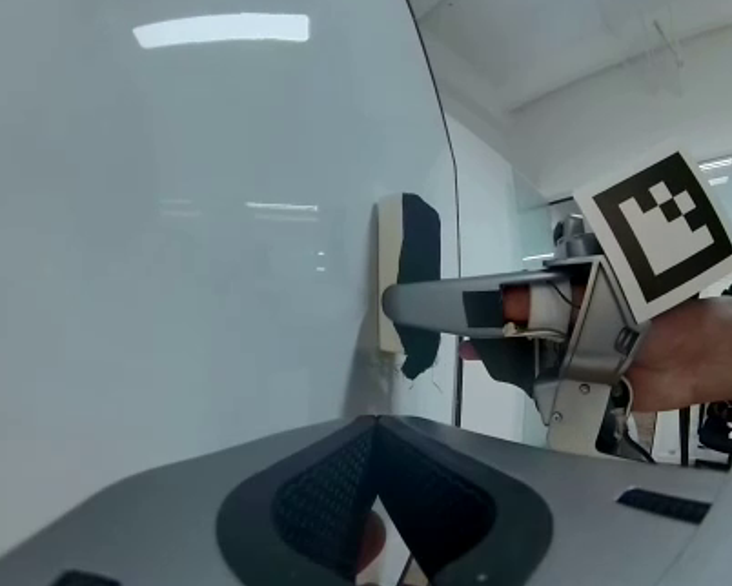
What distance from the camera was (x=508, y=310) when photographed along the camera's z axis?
0.134 metres

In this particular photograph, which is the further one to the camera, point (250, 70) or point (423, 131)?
point (423, 131)

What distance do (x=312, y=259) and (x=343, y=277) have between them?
3.0 centimetres

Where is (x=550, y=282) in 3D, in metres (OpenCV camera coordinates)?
(0.092, -0.004, 0.119)

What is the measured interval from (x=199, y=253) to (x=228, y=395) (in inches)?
1.79

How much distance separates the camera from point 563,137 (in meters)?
2.028

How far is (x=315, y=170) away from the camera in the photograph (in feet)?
0.412

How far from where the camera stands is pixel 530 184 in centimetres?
223.0

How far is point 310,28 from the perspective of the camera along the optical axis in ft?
0.368

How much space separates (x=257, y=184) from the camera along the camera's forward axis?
92mm

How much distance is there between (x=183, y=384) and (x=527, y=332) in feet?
0.490

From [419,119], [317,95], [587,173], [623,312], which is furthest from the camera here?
[587,173]

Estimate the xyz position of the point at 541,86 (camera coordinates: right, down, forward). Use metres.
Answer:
(1.648, -1.967, 1.900)

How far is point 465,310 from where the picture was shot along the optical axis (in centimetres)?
14.6

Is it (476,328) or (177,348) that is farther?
(476,328)

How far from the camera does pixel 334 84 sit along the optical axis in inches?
5.39

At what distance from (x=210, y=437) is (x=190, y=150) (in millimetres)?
86

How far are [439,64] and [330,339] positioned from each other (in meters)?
2.570

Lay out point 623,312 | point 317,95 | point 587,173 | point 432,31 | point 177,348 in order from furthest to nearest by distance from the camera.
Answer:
point 587,173 > point 432,31 > point 317,95 > point 623,312 > point 177,348

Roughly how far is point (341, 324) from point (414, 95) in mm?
369

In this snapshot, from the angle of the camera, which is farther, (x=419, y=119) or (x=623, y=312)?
(x=419, y=119)

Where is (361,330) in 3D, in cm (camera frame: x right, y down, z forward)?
(-0.3, 2.4, 17.3)

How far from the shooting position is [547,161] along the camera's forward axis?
7.228 ft
